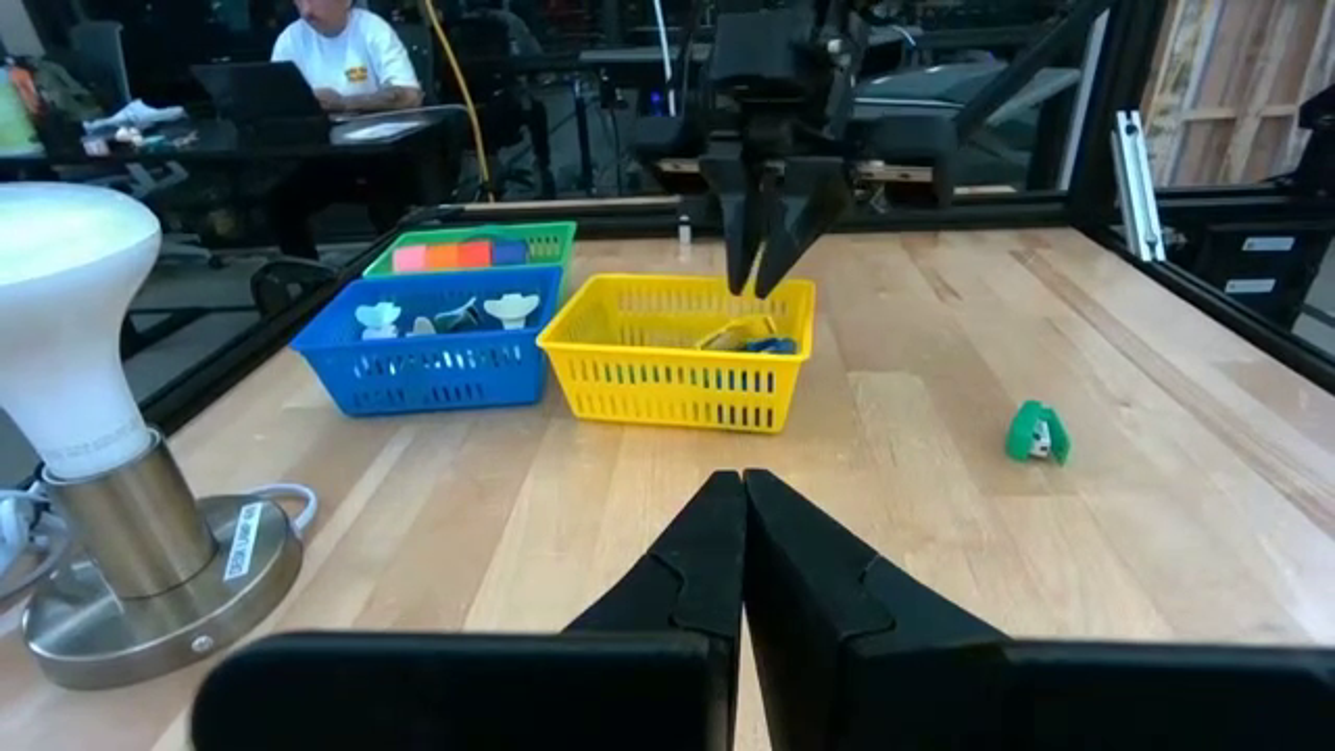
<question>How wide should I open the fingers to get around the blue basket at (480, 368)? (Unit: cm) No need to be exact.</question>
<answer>The span of the blue basket at (480, 368) from edge to edge is 14 centimeters.</answer>
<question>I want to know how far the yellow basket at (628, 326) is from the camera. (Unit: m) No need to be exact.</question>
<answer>The camera sees the yellow basket at (628, 326) at a depth of 0.48 meters.</answer>
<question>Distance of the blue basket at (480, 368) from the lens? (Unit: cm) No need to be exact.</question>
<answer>The camera sees the blue basket at (480, 368) at a depth of 41 centimeters.</answer>
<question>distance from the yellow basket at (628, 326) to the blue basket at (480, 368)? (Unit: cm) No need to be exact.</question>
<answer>The direct distance between the yellow basket at (628, 326) and the blue basket at (480, 368) works out to 12 centimeters.</answer>
